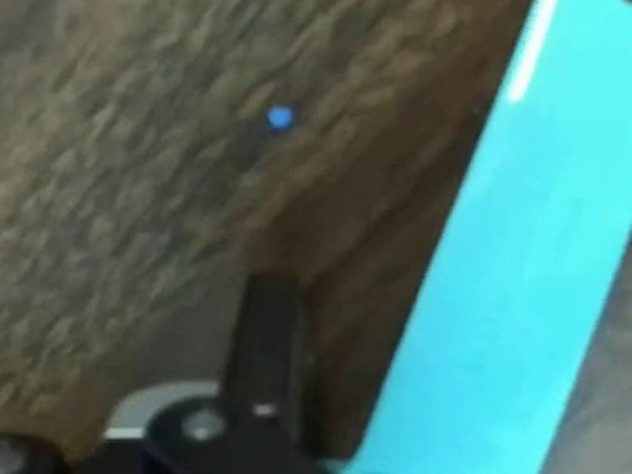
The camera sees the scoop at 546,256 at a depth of 0.154m.
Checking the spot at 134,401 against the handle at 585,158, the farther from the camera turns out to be the spot at 134,401.
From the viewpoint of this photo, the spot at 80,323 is 0.185m away.
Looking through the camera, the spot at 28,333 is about 0.187m away.
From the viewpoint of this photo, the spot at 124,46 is 0.169m away.
